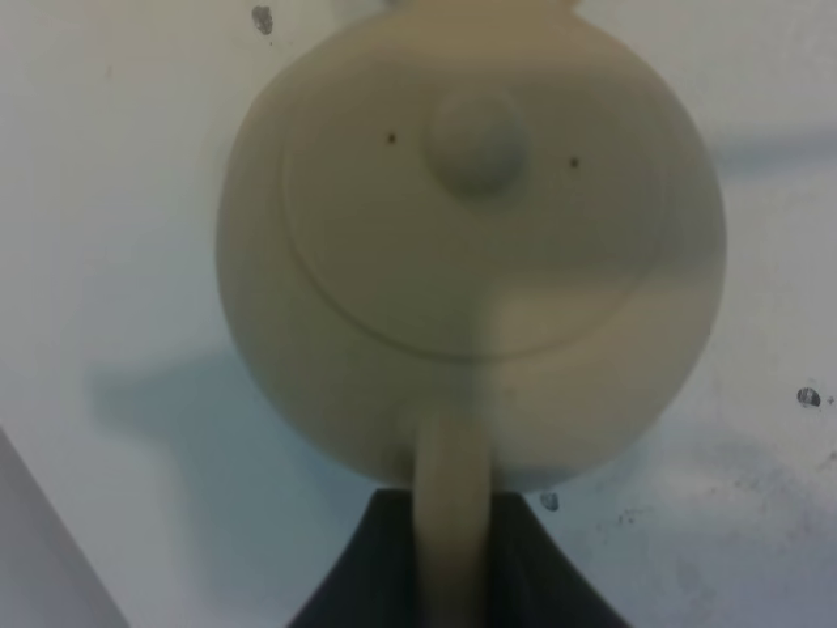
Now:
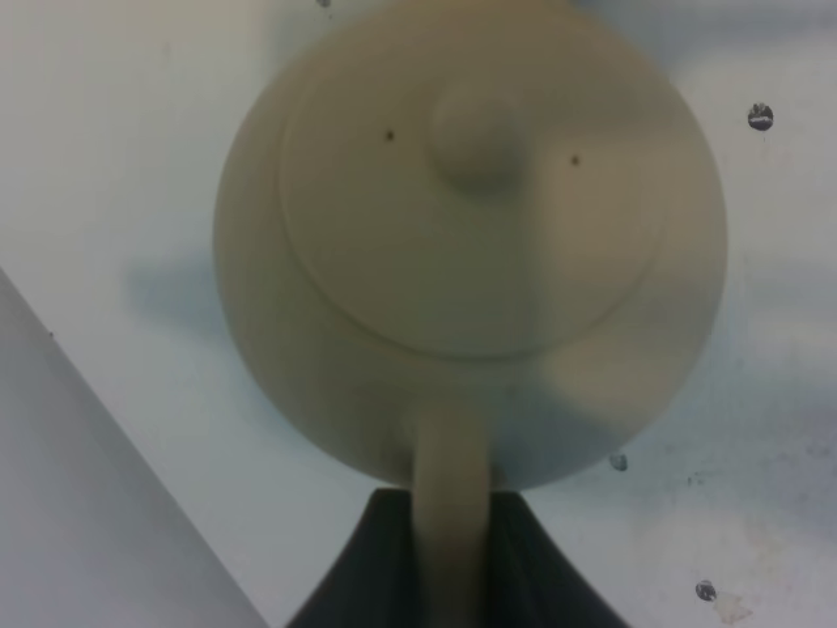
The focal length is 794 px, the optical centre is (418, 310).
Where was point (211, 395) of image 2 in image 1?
[132, 432]
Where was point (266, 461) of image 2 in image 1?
[186, 505]
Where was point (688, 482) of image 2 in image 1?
[620, 520]
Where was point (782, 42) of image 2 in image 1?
[702, 71]
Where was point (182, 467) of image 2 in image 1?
[95, 512]
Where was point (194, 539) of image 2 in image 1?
[102, 593]
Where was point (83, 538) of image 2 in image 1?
out of view
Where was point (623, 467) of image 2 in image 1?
[554, 507]
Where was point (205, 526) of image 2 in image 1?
[116, 580]
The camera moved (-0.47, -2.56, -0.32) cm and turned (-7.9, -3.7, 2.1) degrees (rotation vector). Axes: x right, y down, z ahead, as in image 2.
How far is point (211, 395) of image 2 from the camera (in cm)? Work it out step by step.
In image 1: (132, 432)
Lens distortion: small
Corrected for the turn = (132, 432) rotated by (7.9, 3.7, -2.1) degrees = (194, 329)
Shift in y = 329 - 395 = -66 px
Pixels from centre = 329 - 310 = 19 px
Depth = (focal length * move down - pixels from centre * move ahead) / shift = (794 * (-2.56) - 19 * (-0.32)) / (-66) = (-2032.64 - (-6.08)) / (-66) = -2026.56 / (-66) = 30.7 cm
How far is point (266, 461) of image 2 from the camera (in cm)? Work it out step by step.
In image 1: (186, 505)
Lens distortion: small
Corrected for the turn = (186, 505) rotated by (7.9, 3.7, -2.1) degrees = (251, 397)
Shift in y = 397 - 461 = -64 px
Pixels from centre = 397 - 310 = 87 px
Depth = (focal length * move down - pixels from centre * move ahead) / shift = (794 * (-2.56) - 87 * (-0.32)) / (-64) = (-2032.64 - (-27.84)) / (-64) = -2004.8 / (-64) = 31.3 cm
